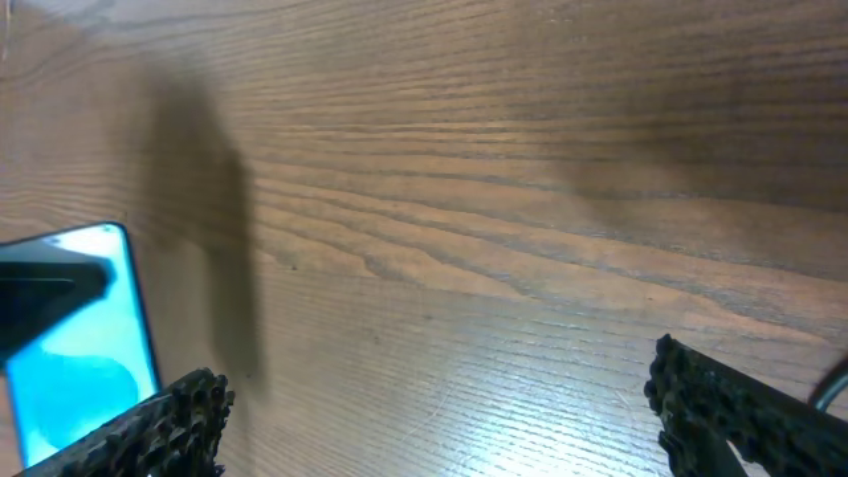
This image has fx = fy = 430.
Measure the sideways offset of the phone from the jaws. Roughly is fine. left 7 in
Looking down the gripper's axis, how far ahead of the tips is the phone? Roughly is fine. 4 in
